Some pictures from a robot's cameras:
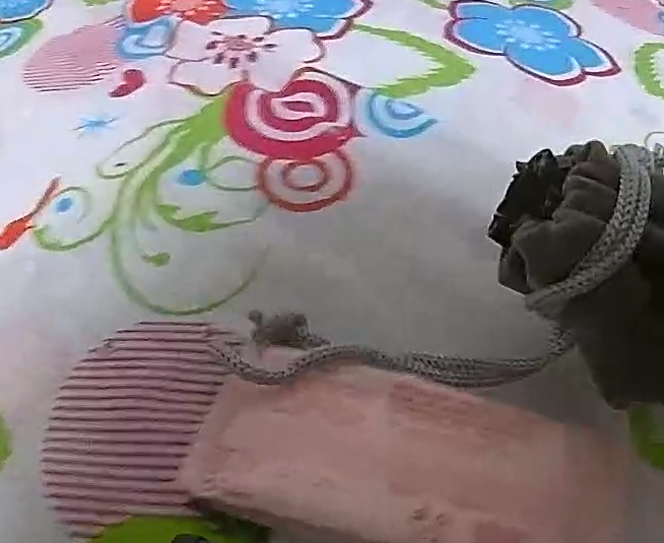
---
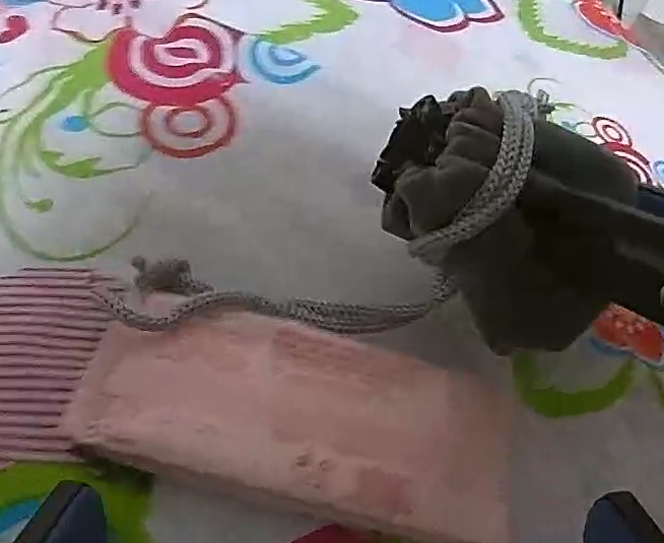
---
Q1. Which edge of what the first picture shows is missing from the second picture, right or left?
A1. left

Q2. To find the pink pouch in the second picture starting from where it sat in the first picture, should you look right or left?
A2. left

